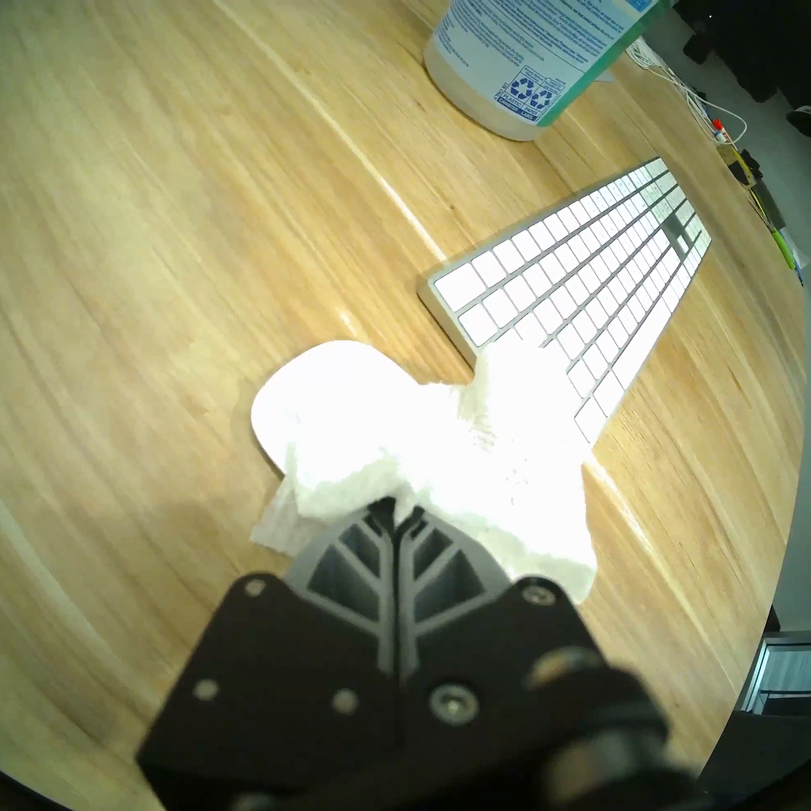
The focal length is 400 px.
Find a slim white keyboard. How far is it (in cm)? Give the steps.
Position in the image: (587, 283)
Endpoints: (535, 219), (637, 372)
Span in the image = √((637 − 535)² + (372 − 219)²) = 184 px
Real span ≈ 11.1 cm
Distance from the camera = focal length × real span / span in the image = 400 × 11.1 / 184 = 24.1 cm
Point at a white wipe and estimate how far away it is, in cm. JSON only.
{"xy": [489, 454], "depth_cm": 13.6}
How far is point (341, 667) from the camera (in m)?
0.057
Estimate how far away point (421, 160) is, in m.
0.208
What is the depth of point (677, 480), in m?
0.232
